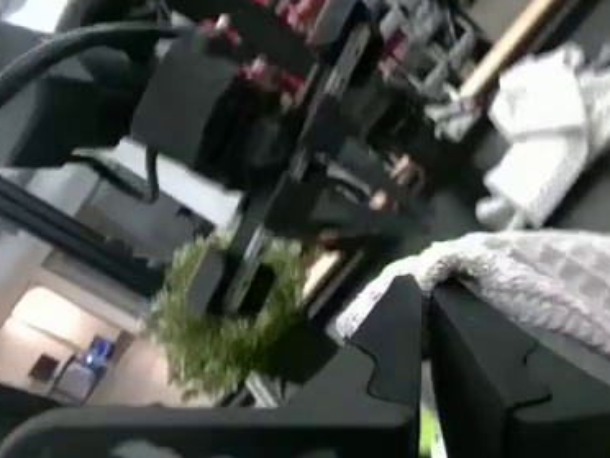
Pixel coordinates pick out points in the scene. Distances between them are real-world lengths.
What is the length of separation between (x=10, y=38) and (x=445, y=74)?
2124 mm

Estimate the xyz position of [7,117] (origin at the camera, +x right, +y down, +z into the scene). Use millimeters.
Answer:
(-137, -52, 261)

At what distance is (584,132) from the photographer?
41.3 centimetres

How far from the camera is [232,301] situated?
1.027 feet

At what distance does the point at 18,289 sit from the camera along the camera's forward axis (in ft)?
15.224

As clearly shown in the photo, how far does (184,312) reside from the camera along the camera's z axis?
1.825 ft

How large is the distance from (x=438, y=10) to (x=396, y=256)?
183.0 cm

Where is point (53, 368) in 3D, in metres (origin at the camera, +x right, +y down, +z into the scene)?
(-2.017, 1.124, 4.612)

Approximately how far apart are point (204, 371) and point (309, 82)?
0.354 m

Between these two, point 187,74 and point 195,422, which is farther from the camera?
point 187,74

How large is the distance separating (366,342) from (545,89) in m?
0.470

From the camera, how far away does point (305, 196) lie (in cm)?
27.7

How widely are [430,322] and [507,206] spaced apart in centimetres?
40.2

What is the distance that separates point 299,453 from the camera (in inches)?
1.41

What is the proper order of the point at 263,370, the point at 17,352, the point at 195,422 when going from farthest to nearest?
the point at 17,352 → the point at 263,370 → the point at 195,422

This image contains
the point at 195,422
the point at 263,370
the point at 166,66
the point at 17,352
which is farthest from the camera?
the point at 17,352

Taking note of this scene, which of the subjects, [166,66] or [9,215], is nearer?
[166,66]

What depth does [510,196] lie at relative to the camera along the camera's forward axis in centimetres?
44.9

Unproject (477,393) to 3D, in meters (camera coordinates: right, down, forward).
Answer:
(0.023, 0.022, 0.069)

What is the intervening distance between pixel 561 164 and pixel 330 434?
445 millimetres

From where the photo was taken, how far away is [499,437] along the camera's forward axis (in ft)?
0.204

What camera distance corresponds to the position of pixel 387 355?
69 millimetres
